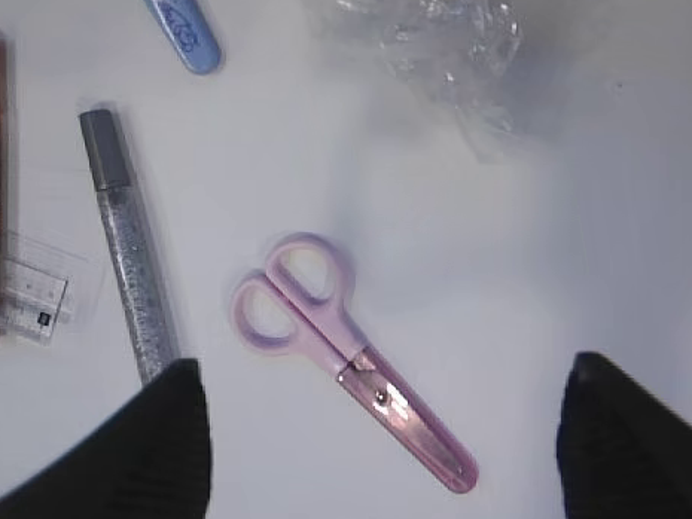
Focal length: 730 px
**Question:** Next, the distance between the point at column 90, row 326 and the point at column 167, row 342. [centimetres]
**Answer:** approx. 3.8 cm

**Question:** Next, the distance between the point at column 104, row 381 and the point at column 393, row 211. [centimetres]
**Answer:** approx. 14.4 cm

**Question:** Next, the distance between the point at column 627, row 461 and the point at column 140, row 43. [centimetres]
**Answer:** approx. 26.9 cm

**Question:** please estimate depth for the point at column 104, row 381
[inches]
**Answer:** approx. 12.7 in

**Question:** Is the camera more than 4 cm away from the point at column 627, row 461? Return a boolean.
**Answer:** true

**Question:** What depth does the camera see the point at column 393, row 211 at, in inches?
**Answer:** approx. 11.5 in

